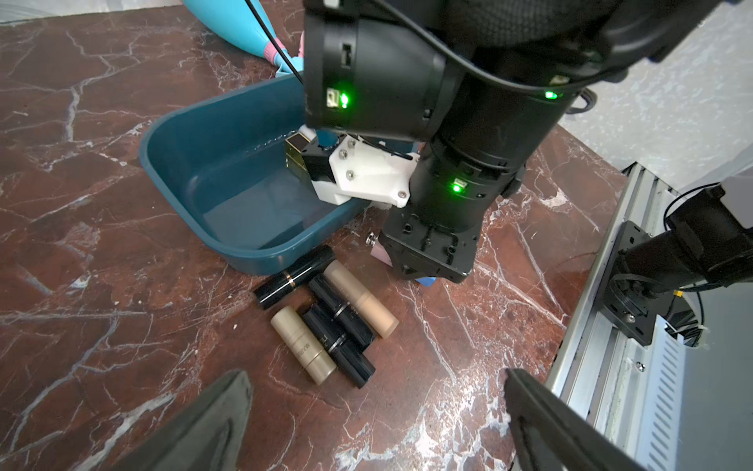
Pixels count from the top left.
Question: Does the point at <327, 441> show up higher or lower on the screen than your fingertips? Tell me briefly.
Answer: In the shot, the point at <327, 441> appears lower than the fingertips.

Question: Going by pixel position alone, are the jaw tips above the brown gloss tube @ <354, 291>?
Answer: No.

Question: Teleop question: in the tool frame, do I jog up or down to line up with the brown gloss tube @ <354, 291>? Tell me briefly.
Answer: Go down.

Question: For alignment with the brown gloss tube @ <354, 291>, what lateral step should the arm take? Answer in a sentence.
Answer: The lateral shift required before the jaws line up with the brown gloss tube @ <354, 291> is 1.9cm to the left.

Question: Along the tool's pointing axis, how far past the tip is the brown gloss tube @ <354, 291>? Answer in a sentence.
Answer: The along-axis distance from the fingertips to the brown gloss tube @ <354, 291> works out to 13.8cm.

